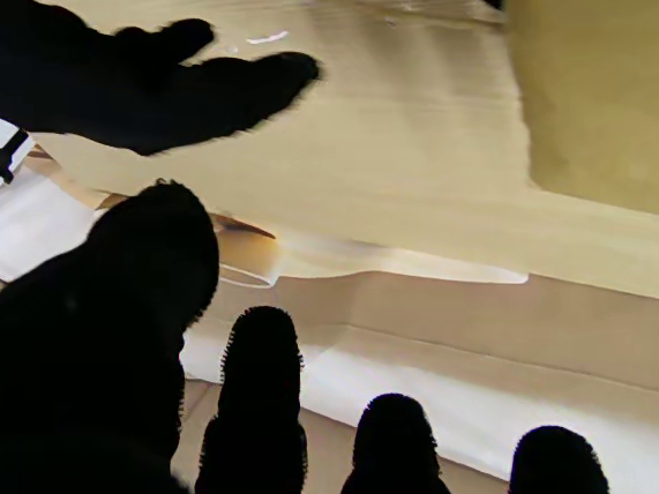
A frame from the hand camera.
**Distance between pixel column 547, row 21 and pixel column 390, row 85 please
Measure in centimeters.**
about 17.8 centimeters

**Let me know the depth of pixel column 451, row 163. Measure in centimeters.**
about 41.2 centimeters

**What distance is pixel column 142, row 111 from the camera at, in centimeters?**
about 18.7 centimeters

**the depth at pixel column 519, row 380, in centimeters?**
about 53.7 centimeters

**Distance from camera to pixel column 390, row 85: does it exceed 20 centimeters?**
yep

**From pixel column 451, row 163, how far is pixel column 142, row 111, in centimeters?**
about 26.0 centimeters

